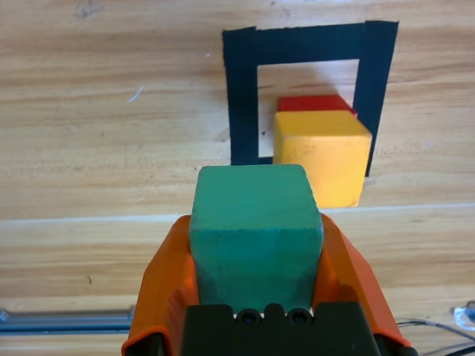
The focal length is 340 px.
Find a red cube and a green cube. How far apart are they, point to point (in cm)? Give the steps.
Red cube: pixel (313, 103), depth ≈ 20.8 cm
Green cube: pixel (255, 226), depth ≈ 10.5 cm
Offset in the image plane ≈ 8.2 cm
Depth offset = 20.8 − 10.5 = 10.3 cm
Straight-line distance = √(offset in the image plane² + depth offset²) = √(8.2² + 10.3²) = 13.2 cm
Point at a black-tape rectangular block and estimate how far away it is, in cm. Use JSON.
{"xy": [241, 101], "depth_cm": 22.2}
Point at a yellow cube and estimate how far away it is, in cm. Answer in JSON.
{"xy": [319, 158], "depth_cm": 15.8}
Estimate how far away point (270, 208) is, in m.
0.11
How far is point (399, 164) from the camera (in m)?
0.25
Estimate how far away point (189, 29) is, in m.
0.20
